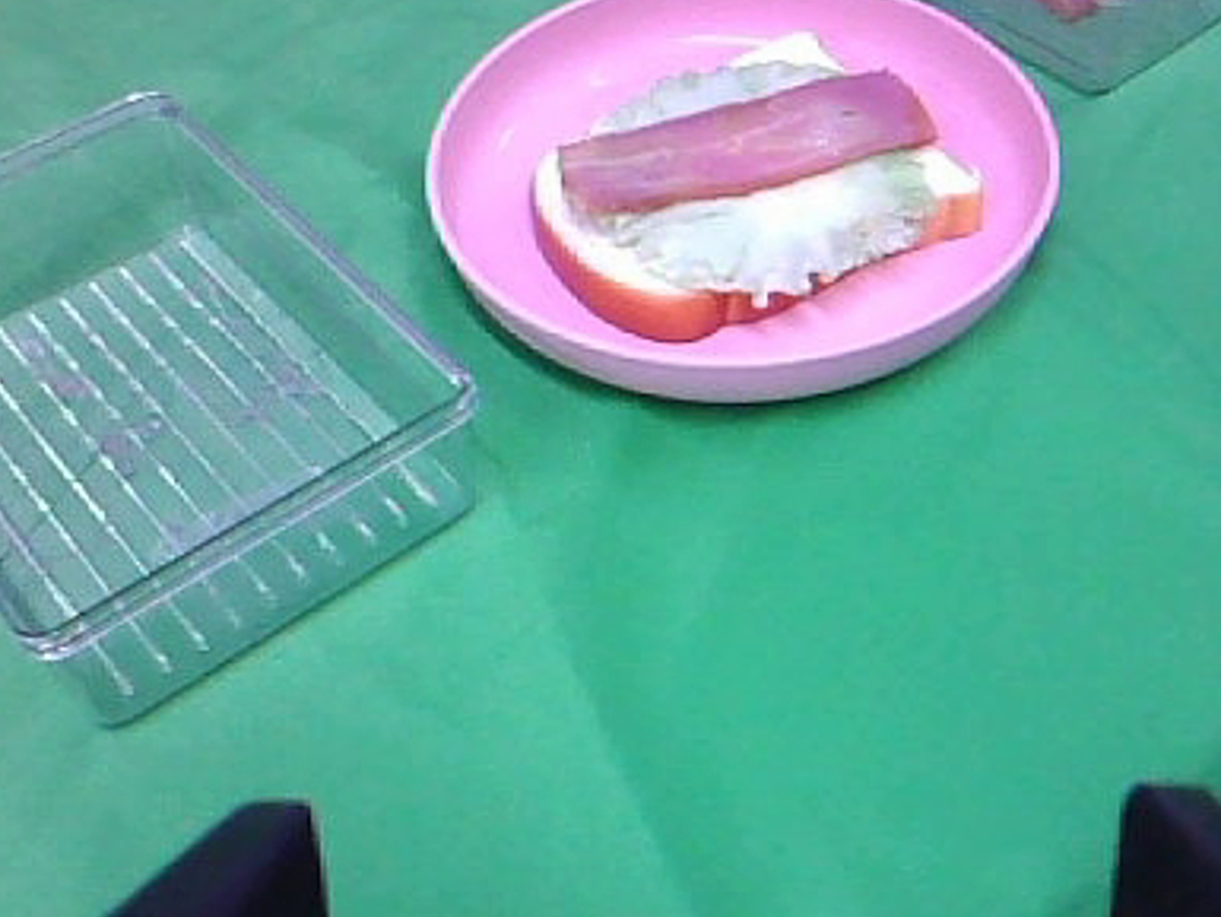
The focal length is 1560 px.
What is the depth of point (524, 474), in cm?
47.2
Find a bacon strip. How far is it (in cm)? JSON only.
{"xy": [769, 141], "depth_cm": 52.1}
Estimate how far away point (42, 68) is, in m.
0.617
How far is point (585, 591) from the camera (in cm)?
44.4
